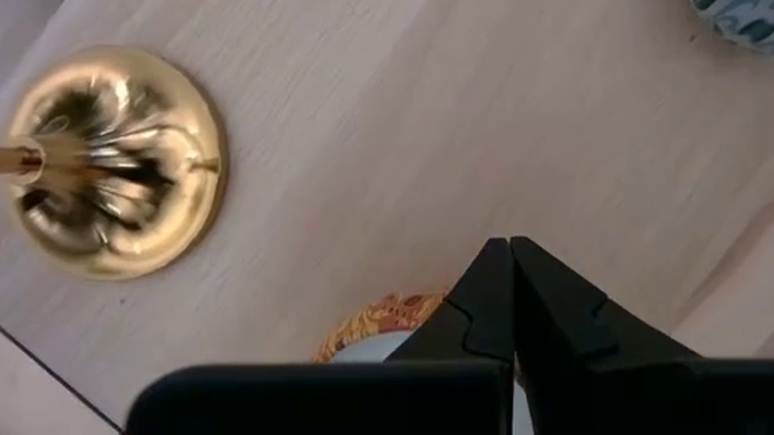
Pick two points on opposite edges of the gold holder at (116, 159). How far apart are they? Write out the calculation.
Real size ≈ 6.0 cm
Edge pixels: (36, 85), (194, 243)
Size in the image = √((194 - 36)² + (243 - 85)²) = 223 px
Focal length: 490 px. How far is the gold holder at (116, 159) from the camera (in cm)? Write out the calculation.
Depth = focal length × real size / size in the image = 490 × 6.0 / 223 = 13.2 cm
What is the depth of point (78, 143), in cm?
12.3
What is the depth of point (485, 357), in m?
0.06
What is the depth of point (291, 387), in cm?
3.5
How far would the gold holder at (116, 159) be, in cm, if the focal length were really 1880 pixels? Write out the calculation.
Depth = focal length × real size / size in the image = 1880 × 6.0 / 223 = 50.6 cm
